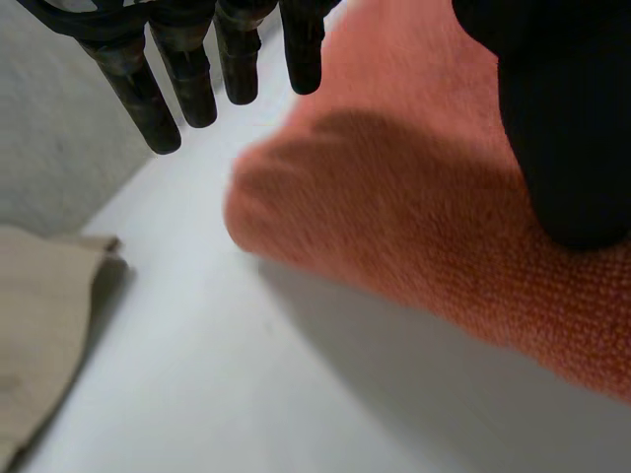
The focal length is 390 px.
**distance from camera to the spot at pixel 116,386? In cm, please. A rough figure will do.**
It's about 25 cm away.

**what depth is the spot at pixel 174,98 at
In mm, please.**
The spot at pixel 174,98 sits about 612 mm away.

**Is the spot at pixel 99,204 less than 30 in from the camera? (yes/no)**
Yes

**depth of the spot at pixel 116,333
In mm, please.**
Its depth is about 298 mm.

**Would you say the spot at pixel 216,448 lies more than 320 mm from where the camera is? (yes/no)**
No

